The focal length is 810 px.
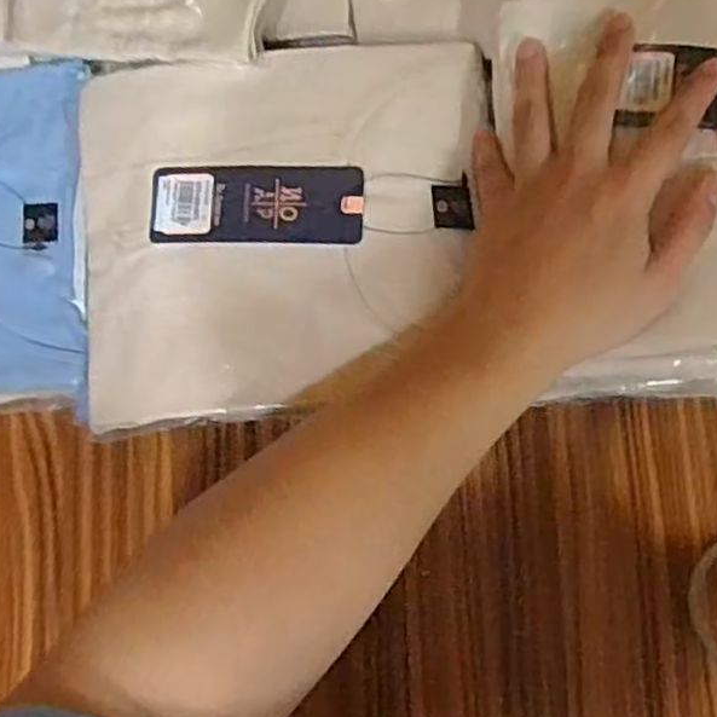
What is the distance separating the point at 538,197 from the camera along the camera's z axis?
41.5cm

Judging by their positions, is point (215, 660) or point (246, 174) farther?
point (246, 174)

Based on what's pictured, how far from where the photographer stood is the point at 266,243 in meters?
0.464

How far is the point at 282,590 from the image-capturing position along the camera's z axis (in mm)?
299

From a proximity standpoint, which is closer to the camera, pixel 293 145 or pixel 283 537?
pixel 283 537

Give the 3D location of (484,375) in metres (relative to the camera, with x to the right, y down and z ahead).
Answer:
(0.058, 0.010, 0.368)

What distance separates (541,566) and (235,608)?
277 millimetres

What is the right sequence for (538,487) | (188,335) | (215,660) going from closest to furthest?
(215,660) < (188,335) < (538,487)

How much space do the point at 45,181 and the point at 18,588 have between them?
0.268 m

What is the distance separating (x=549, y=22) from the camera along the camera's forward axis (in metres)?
0.466

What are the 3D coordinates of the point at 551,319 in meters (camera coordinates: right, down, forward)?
(0.093, -0.016, 0.384)

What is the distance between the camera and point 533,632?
0.499 m

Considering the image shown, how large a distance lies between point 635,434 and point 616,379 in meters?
0.097

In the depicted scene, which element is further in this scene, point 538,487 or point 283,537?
point 538,487

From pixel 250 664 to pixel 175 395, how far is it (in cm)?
20.7

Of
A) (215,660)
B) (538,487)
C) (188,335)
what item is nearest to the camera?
(215,660)

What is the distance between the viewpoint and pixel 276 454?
0.349 metres

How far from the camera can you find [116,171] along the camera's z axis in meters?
0.488

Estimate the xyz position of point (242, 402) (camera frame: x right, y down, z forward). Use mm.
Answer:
(-63, 27, 453)

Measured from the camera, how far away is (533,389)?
1.240ft

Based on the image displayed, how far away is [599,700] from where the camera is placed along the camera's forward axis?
0.484 meters

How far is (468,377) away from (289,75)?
0.727 feet

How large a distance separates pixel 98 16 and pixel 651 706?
0.539 meters
